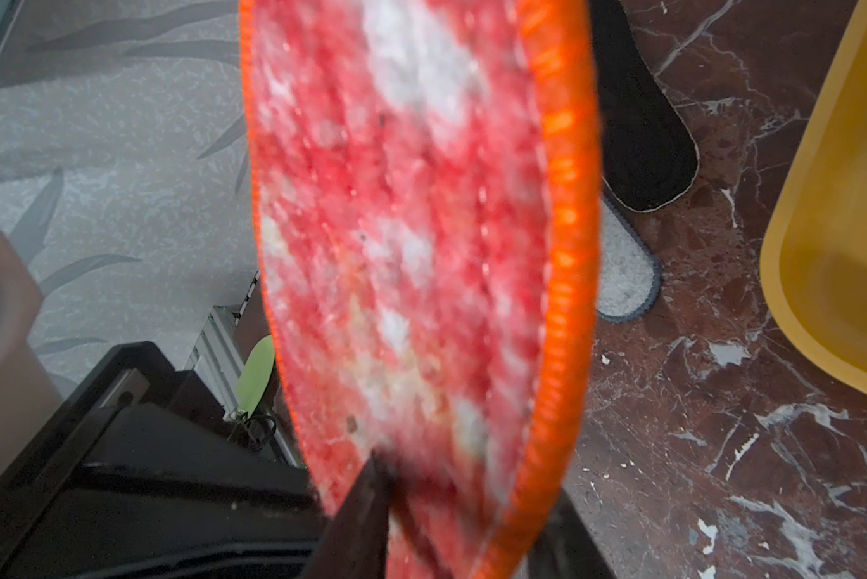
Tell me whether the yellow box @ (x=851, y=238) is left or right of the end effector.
Right.
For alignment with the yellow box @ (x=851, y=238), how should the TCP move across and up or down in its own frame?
Right 22.8 centimetres; down 2.7 centimetres.
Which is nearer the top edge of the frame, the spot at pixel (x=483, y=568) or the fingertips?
The fingertips.
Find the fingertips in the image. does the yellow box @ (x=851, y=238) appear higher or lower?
Higher.
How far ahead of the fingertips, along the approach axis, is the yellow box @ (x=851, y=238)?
15.5 centimetres.
